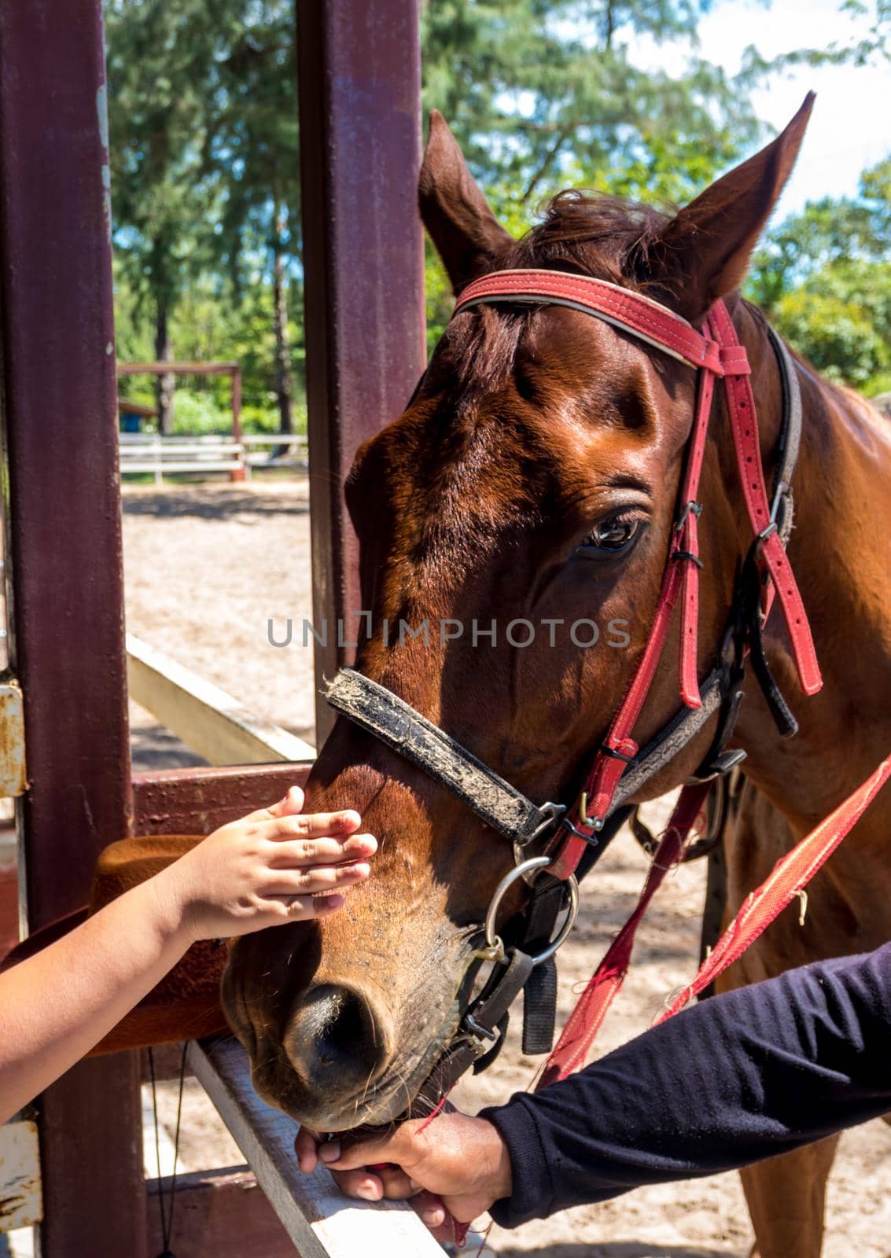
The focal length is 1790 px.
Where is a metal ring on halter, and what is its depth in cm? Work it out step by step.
Pixel: (500, 895)
Endpoints: (478, 955), (570, 876)
Size in pixels = sqrt((570 - 478)^2 + (955 - 876)^2) = 121 px
Physical size: about 7.5 cm
Depth = focal length * physical size / size in pixels = 1790 * 7.5 / 121 = 111.0 cm
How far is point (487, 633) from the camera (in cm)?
110.5
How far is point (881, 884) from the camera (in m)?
1.370
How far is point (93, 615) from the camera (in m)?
1.331
